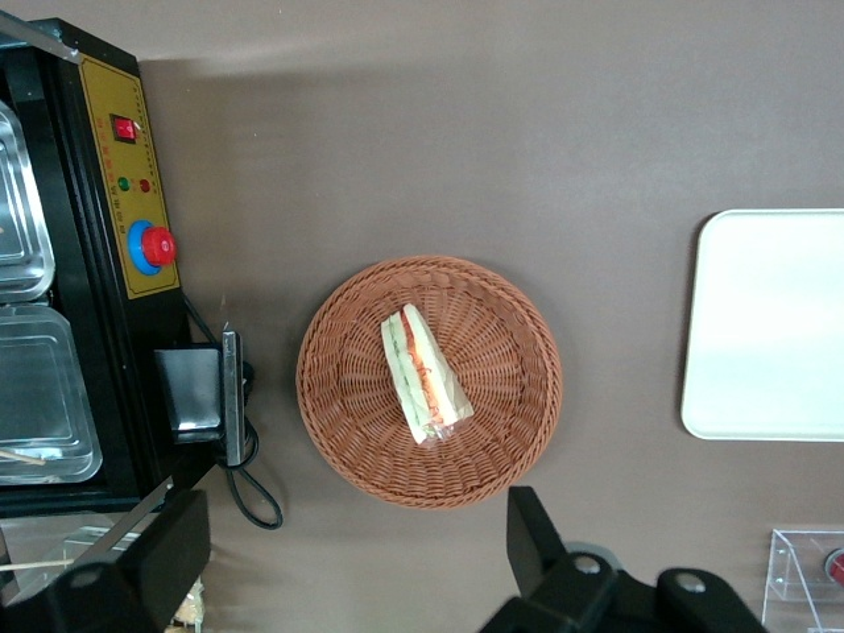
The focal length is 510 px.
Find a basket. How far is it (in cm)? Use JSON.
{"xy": [528, 396], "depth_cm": 58.7}
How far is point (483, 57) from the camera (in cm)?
53.9
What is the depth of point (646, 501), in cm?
63.7
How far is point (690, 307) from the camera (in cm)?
57.9
